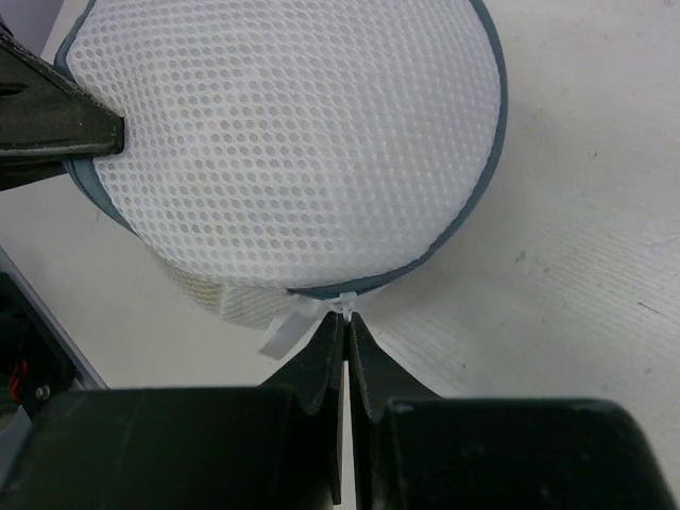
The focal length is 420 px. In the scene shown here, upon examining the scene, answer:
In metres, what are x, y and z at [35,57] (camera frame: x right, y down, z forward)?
(-0.107, -0.070, 0.141)

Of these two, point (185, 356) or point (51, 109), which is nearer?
point (51, 109)

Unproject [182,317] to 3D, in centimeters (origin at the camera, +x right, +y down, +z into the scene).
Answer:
(-13.7, 4.6, 34.2)

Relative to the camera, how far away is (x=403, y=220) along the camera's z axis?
0.452 feet

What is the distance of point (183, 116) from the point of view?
0.137 m

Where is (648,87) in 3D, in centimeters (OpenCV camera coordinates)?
(15.2, -8.8, 20.9)

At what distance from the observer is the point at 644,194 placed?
0.203 meters

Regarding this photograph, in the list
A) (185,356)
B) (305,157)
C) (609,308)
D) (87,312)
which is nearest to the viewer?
(305,157)

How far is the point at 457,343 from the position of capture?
234 millimetres

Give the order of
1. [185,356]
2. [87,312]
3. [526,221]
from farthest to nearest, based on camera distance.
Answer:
1. [87,312]
2. [185,356]
3. [526,221]

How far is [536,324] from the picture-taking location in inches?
8.53

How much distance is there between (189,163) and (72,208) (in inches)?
15.50

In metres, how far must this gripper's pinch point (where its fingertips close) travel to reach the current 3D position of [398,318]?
0.110

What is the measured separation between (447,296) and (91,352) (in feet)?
1.129

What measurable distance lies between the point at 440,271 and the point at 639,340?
0.336 feet

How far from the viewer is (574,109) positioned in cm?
22.3

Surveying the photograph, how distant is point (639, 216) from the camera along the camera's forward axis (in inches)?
7.97

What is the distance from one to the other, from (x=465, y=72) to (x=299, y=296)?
0.320 feet

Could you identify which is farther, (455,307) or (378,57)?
(455,307)

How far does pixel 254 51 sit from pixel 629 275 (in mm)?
195

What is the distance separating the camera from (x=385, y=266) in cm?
14.0

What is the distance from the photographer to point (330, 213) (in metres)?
0.134

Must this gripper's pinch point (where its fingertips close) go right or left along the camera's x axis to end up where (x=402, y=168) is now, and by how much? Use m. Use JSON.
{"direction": "right", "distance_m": 0.019}

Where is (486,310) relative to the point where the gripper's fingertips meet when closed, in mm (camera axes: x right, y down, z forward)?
(77, 9, 80)

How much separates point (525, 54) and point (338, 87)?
163mm

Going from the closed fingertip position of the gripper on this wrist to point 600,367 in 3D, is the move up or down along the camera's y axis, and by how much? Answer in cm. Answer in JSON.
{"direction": "down", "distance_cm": 3.3}

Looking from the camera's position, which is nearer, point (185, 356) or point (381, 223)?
point (381, 223)
